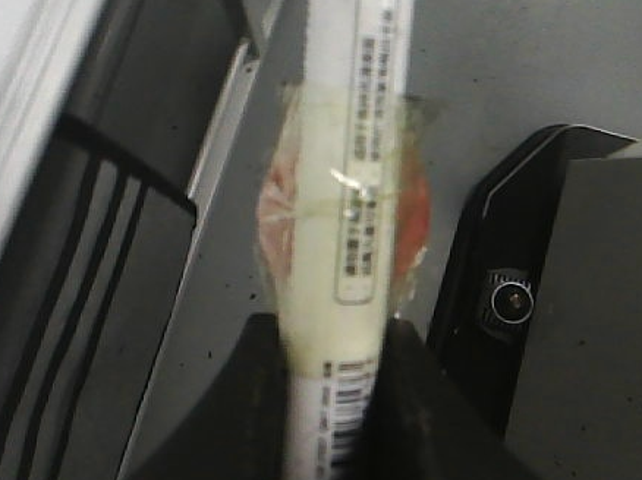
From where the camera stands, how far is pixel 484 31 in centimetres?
106.4

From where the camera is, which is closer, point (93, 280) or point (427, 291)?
point (93, 280)

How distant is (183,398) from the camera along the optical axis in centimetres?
102.3

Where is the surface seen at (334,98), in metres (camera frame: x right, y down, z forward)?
(0.002, -0.019, 0.096)

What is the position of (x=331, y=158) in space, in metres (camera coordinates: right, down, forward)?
(0.001, -0.011, 0.098)

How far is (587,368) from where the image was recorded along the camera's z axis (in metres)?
0.70

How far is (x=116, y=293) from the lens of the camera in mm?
448

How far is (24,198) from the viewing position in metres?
0.23

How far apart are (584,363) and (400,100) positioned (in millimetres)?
663

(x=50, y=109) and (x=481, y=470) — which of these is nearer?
(x=481, y=470)

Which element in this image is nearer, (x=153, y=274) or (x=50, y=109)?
(x=50, y=109)

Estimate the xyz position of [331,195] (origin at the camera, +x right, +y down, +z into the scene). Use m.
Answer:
(0.002, -0.006, 0.099)

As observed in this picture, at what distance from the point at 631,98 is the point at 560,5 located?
17.6cm

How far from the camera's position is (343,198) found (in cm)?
9.9

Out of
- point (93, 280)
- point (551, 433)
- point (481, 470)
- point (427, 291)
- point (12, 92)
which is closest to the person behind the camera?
point (481, 470)

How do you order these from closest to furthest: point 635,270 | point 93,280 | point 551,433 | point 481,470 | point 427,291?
point 481,470 → point 93,280 → point 635,270 → point 551,433 → point 427,291

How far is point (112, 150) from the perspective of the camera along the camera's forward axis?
0.38 meters

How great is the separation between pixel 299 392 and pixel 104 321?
1.182 feet

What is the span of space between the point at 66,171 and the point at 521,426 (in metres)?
0.60

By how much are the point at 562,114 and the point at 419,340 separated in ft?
3.33

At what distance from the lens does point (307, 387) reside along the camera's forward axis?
0.11 metres

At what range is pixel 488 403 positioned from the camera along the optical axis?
874 mm

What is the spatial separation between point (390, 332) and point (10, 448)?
1.053ft
